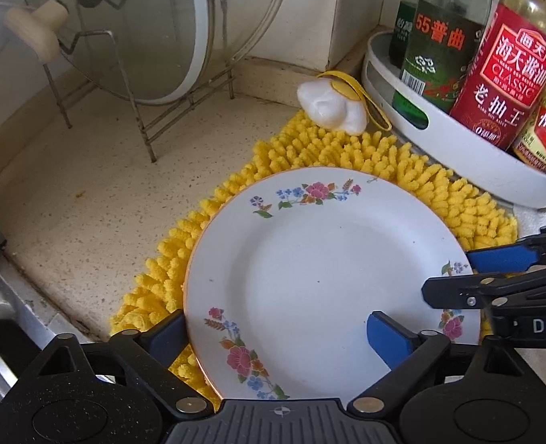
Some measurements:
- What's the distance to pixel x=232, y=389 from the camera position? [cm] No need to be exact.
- Approximately 12 cm
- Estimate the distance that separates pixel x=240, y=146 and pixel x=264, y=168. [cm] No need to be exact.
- Approximately 6 cm
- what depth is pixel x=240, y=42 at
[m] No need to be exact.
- Approximately 0.23 m
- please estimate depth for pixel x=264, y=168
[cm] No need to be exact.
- Approximately 20 cm
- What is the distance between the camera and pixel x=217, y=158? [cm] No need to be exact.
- Approximately 24 cm
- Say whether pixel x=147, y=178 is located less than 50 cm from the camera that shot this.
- Yes
